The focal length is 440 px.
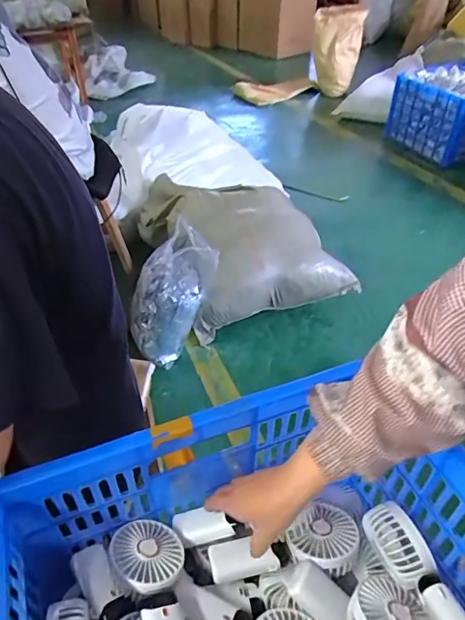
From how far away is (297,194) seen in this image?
2505 millimetres

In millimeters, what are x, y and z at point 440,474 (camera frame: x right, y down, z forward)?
(211, 169, 464)

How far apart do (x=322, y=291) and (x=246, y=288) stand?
0.964 feet

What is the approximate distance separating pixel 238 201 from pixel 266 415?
1.30 metres

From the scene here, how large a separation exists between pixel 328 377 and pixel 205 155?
1810 millimetres

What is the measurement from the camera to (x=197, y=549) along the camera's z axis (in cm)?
55.3

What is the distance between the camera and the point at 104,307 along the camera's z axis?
54.6cm

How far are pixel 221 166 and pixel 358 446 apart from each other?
77.03 inches

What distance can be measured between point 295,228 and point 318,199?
33.93 inches

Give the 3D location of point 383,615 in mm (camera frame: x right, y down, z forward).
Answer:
(151, 310, 450)

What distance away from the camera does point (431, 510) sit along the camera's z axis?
495 mm

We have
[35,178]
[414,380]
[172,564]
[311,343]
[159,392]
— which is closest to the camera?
[414,380]

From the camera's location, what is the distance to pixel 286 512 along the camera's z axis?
44.5 centimetres

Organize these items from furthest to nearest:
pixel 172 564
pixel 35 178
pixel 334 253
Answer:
1. pixel 334 253
2. pixel 172 564
3. pixel 35 178

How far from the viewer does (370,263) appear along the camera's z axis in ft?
6.32

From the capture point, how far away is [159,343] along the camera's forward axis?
1.52 m

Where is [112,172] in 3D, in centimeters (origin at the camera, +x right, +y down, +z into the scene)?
(-38.8, -44.0, 140.2)

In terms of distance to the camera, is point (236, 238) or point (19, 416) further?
point (236, 238)

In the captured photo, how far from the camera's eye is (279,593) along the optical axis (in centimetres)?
51.8

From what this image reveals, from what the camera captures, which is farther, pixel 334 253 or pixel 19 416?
pixel 334 253

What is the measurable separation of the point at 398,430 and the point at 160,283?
3.782ft

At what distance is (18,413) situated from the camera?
400mm

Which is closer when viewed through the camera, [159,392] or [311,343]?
[159,392]
